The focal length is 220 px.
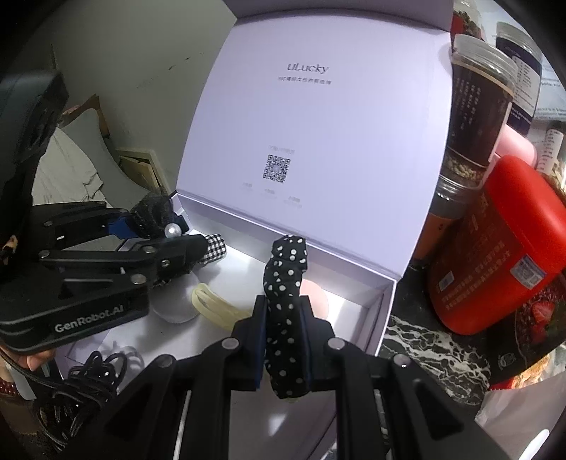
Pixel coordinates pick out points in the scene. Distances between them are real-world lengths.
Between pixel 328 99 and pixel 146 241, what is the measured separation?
0.500 feet

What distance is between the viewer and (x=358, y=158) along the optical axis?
12.9 cm

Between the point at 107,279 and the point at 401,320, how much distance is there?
217 mm

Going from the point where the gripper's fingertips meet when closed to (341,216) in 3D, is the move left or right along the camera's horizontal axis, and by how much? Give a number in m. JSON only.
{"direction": "right", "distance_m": 0.040}

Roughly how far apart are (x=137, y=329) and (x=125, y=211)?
0.121 meters

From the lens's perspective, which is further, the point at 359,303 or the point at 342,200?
the point at 359,303

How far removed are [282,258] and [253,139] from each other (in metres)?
0.099

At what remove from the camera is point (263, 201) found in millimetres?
164

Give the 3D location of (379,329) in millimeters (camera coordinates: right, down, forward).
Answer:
(63, 54, 122)

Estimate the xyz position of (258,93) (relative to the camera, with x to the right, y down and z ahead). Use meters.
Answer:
(-0.019, -0.125, 0.149)

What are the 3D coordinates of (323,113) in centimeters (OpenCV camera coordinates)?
(3.0, -9.3, 13.2)

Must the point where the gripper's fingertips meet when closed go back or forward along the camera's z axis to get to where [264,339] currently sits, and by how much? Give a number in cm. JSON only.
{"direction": "back", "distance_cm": 3.8}

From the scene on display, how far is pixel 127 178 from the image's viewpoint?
671mm

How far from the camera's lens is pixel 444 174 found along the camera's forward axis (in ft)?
0.417

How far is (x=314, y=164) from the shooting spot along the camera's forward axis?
0.468ft

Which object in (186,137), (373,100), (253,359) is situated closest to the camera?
(253,359)

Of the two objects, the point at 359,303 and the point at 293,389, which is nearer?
the point at 293,389

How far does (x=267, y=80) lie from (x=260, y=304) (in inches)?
6.70

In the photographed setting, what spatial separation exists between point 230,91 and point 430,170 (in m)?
0.176

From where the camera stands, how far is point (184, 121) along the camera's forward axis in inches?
18.04

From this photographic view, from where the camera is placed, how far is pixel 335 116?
0.424 feet

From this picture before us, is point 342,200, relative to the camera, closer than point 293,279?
No

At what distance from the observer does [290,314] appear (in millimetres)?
108

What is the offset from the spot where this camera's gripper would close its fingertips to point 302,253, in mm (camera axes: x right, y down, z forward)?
(12, -32, 1)

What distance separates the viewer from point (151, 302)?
15.7cm

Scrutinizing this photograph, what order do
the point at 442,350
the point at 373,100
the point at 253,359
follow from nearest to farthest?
the point at 253,359 → the point at 373,100 → the point at 442,350

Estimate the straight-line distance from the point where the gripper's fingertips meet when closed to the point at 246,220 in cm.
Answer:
7.8
